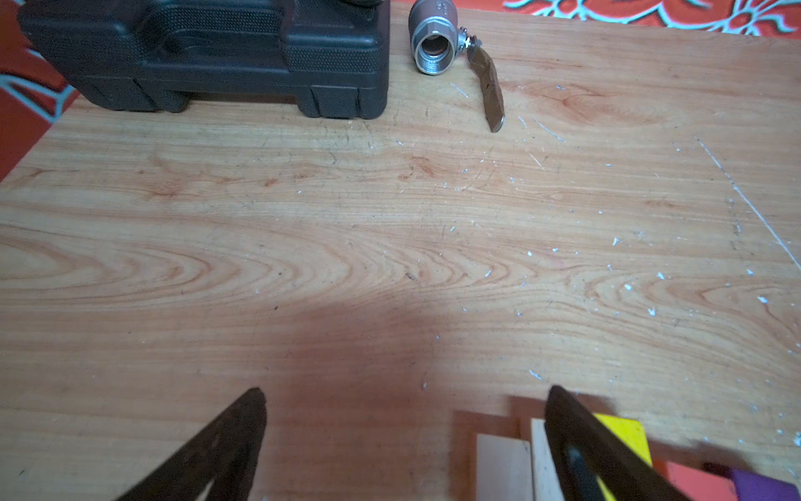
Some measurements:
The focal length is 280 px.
- the orange block @ 702,486 in-plane end effector correction: 13 cm right, 6 cm down
- left/right shift for the yellow block @ 627,428: 10 cm right
- the yellow block @ 627,428 observed depth: 13 cm
- depth to the orange block @ 702,486: 12 cm
